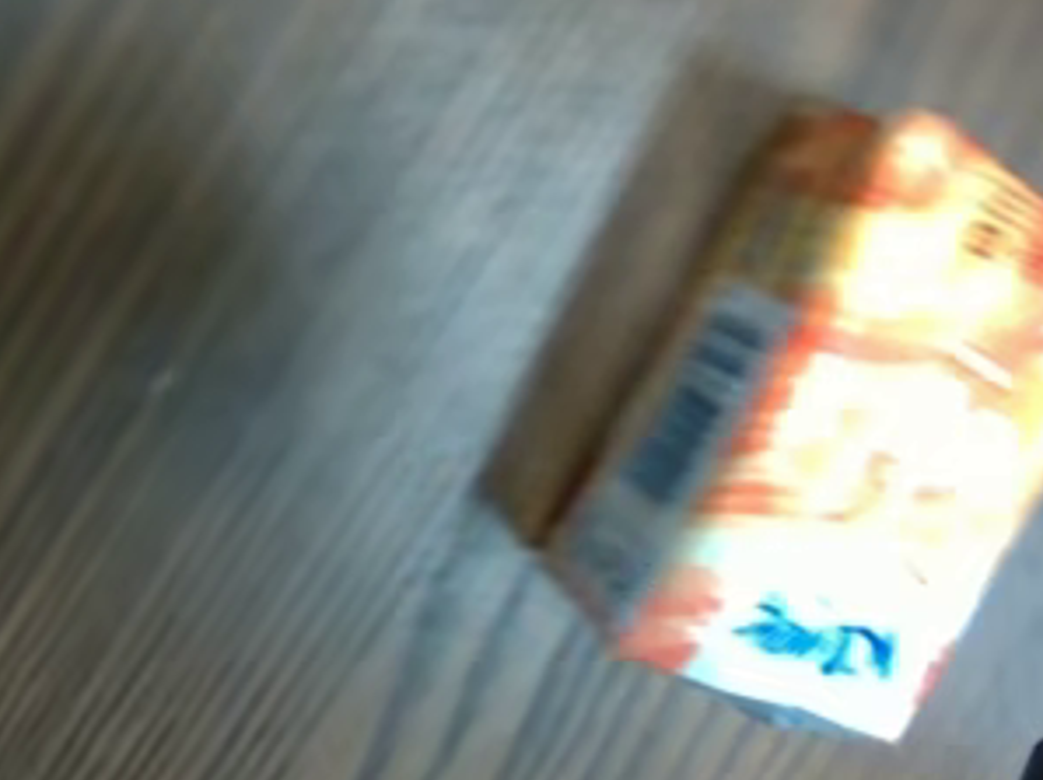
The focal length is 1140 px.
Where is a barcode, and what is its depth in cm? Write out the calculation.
Position in the image: (712, 393)
Opposite edges: (649, 497), (749, 316)
Span in pixels = sqrt((749 - 649)**2 + (497 - 316)**2) = 207 px
Actual span ~ 2.6 cm
Distance from the camera = focal length * actual span / span in pixels = 1140 * 2.6 / 207 = 14.3 cm
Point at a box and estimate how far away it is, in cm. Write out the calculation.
Position in the image: (911, 313)
Opposite edges: (682, 674), (1003, 173)
Span in pixels = sqrt((1003 - 682)**2 + (674 - 173)**2) = 595 px
Actual span ~ 7.1 cm
Distance from the camera = focal length * actual span / span in pixels = 1140 * 7.1 / 595 = 13.6 cm
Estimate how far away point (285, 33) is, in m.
0.128
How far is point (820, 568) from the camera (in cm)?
14.1
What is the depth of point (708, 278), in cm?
15.2
